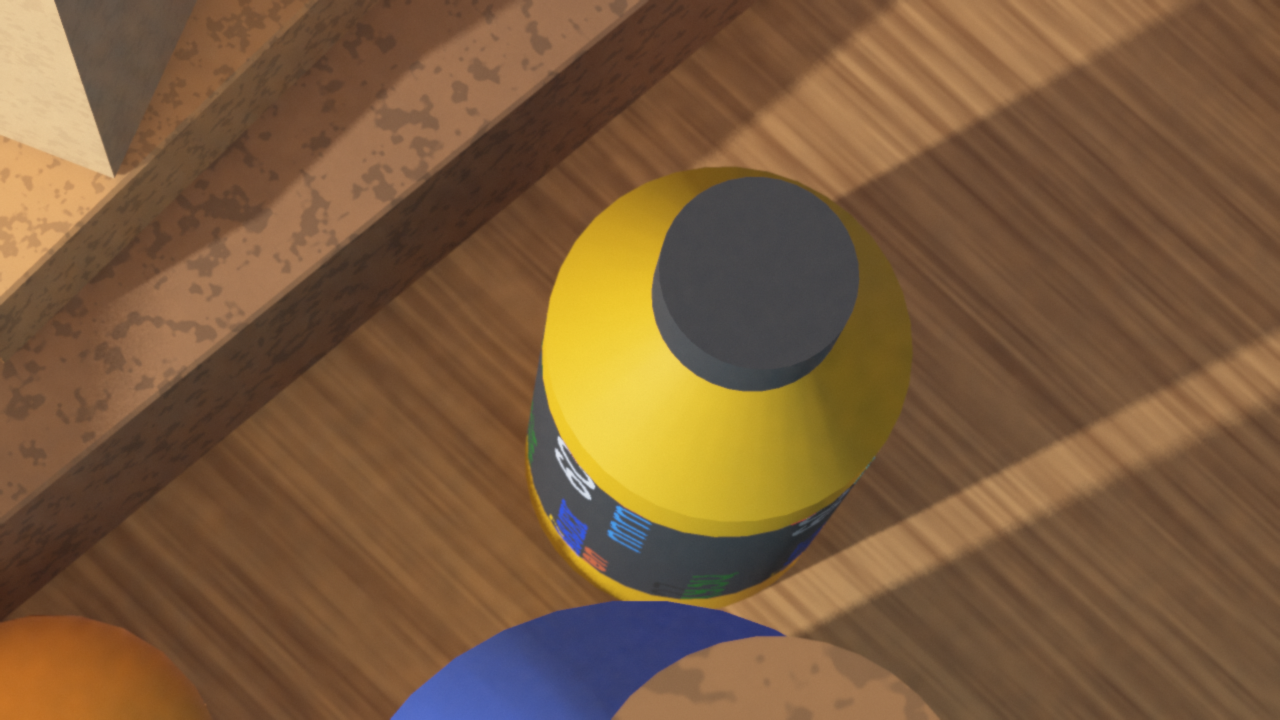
Estimate how far from the lens the point at x=110, y=432 is. Measure in meters. Round it.
=> 0.44
which is nearer, the point at x=32, y=101 or the point at x=816, y=682
=> point at x=816, y=682
Check which of the bottle at x=711, y=384 and the point at x=529, y=187 is farther from the camera.
=> point at x=529, y=187
Are the camera and the point at x=860, y=355 separated by more than 0.29 m?
=> yes
Is the point at x=215, y=291 nearer to the point the photo was taken from than the point at x=1231, y=427?
=> yes
Compute the norm of the vector from the point at x=860, y=355 to the bottle at x=711, y=384. Measure in meters. Round it.
=> 0.03
